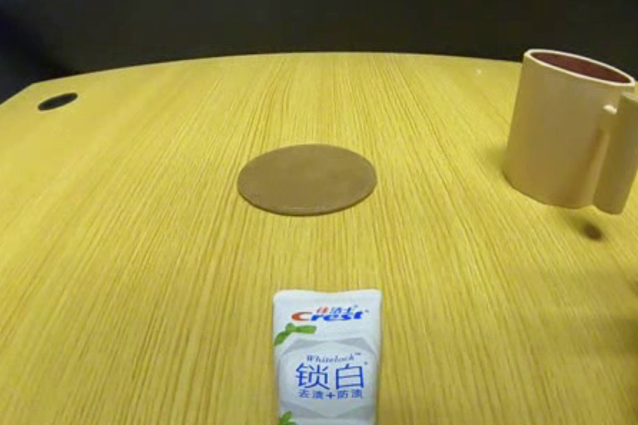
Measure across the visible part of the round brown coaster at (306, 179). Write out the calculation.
True size ≈ 8.5 cm
Edge pixels: (236, 181), (376, 181)
Apparent size = 376 − 236 = 140 px
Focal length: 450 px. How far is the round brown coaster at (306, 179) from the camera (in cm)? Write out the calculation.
Depth = focal length × true size / apparent size = 450 × 8.5 / 140 = 27.3 cm
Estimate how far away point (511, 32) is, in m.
0.468
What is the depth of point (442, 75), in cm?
43.4
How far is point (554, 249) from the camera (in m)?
0.222
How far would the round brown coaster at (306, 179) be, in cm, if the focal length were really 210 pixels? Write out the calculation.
Depth = focal length × true size / apparent size = 210 × 8.5 / 140 = 12.8 cm
